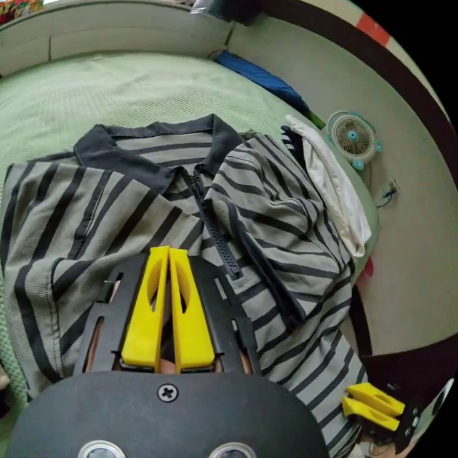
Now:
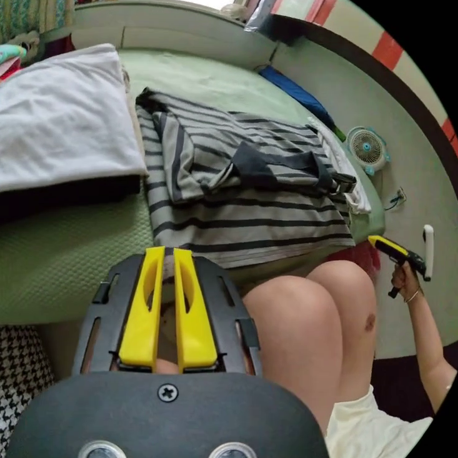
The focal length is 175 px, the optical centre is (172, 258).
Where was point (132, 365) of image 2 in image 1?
on the gripper
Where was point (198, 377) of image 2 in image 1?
on the gripper
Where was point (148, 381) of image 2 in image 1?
on the gripper
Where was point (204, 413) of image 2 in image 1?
on the gripper
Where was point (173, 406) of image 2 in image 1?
on the gripper
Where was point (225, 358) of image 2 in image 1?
on the gripper
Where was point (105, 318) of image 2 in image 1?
on the gripper
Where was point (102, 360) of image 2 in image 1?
on the gripper
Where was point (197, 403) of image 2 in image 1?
on the gripper
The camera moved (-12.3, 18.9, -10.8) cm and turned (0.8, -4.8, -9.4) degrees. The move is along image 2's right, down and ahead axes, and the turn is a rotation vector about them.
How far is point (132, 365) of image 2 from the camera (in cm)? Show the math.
Same point in image 1: it moves with the camera, so can't triangulate
Depth ≈ 6.1 cm
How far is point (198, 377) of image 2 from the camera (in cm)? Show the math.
Same point in image 1: it moves with the camera, so can't triangulate
Depth ≈ 5.0 cm
